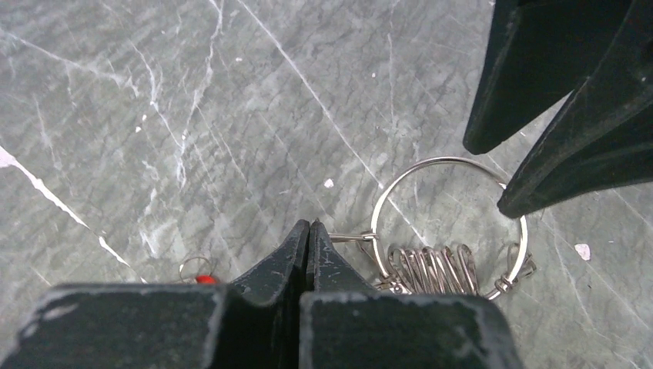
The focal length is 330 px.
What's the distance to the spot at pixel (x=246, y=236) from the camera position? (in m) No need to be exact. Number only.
0.21

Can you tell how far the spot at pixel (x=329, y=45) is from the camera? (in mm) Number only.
269

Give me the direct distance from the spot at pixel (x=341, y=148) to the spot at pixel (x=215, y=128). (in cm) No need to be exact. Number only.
9

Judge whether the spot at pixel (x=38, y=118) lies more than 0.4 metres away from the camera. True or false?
False.

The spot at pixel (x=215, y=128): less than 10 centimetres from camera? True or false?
False.

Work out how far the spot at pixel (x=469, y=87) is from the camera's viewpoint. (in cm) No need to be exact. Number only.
25

